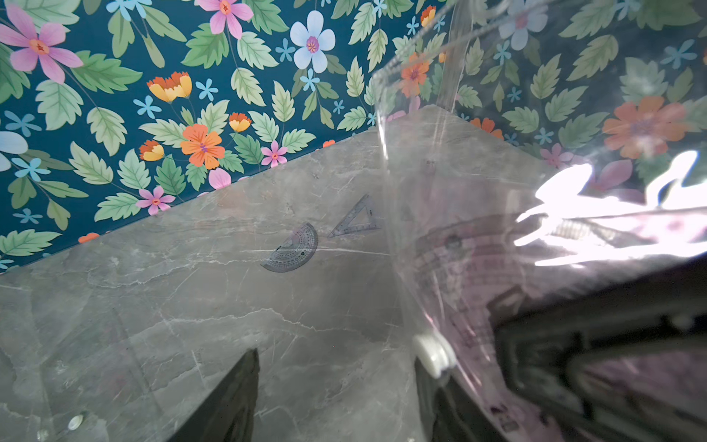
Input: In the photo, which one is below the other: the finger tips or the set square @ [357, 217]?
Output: The finger tips appear below the set square @ [357, 217] in the photo.
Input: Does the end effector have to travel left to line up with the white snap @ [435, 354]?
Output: No.
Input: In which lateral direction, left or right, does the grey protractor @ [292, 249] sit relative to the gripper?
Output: Easy: left.
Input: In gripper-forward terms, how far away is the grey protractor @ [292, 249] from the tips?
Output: Approx. 0.26 m.
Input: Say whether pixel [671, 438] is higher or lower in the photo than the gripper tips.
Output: Pixel [671, 438] is lower in the photo.
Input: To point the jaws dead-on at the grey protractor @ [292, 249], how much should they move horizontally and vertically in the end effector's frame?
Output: It's 0.08 m left and 0.12 m down in the gripper's frame.
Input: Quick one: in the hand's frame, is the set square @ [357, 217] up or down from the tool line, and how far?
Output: The TCP, moving up or down in the gripper frame to center on the set square @ [357, 217], needs to go 0.09 m down.
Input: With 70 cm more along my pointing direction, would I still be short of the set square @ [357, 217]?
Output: No.
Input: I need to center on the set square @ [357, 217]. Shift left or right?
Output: Right for the set square @ [357, 217].
